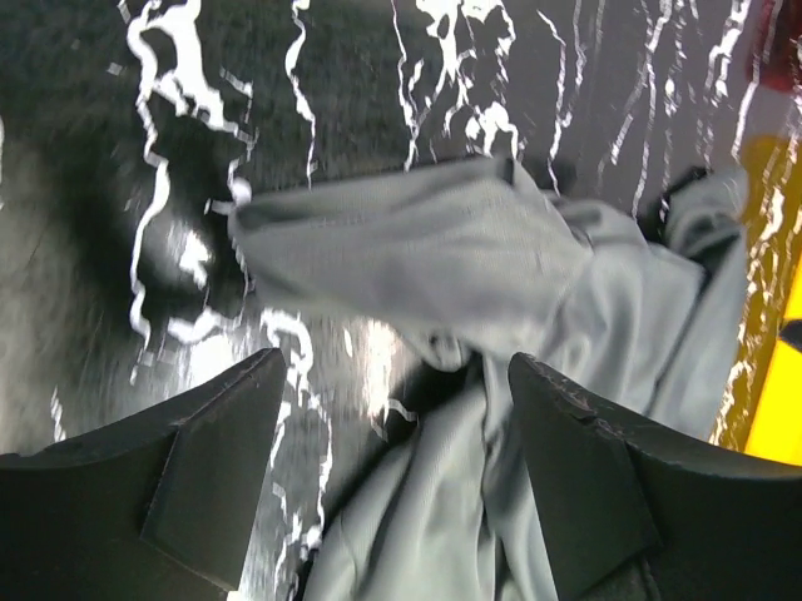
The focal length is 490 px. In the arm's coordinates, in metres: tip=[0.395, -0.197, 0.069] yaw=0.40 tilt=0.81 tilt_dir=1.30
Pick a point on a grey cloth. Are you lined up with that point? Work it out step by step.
Grey cloth: at (474, 262)
Where the gripper would land, going straight down: (318, 320)
Error right in the picture ≈ 0.056 m
Error up in the picture ≈ 0.024 m
Picture right, in the arm's axes = (cos(yaw), sin(yaw)) = (cos(0.40), sin(0.40)) = (0.921, 0.389)
Picture up, in the arm's axes = (-sin(yaw), cos(yaw)) = (-0.389, 0.921)
Move = error right × picture right + error up × picture up = 0.056 × (0.921, 0.389) + 0.024 × (-0.389, 0.921) = (0.042, 0.044) m
New position = tip + move = (0.395, -0.197) + (0.042, 0.044) = (0.437, -0.153) m
Length of the move = √(0.042² + 0.044²) = 0.061 m
Lined up (within 0.02 m)? 0.061 ≥ 0.02, so no
